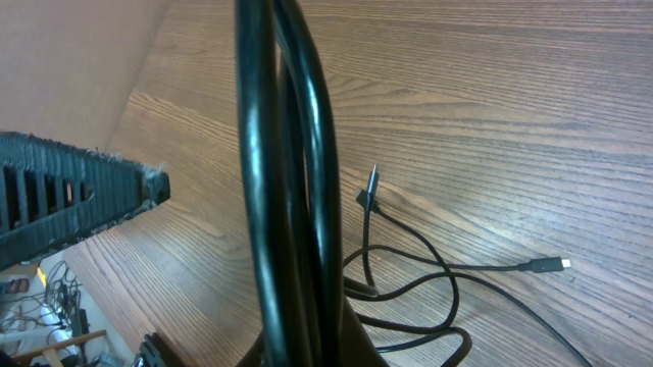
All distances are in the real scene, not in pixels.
From point (x=77, y=214) to point (x=592, y=177) it is 37.9 centimetres.
For point (x=77, y=214) versus point (x=308, y=246), closer to the camera is point (x=308, y=246).
Out of point (x=80, y=82) and point (x=592, y=177), closest to the camera is point (x=592, y=177).
A string stretched from point (x=80, y=82) to point (x=439, y=168) would measure 76.6 centimetres.
The distance between the lens and point (x=45, y=290) is 257.1 centimetres.
Between point (x=45, y=290) and point (x=28, y=75), the distance is 271.8 centimetres.
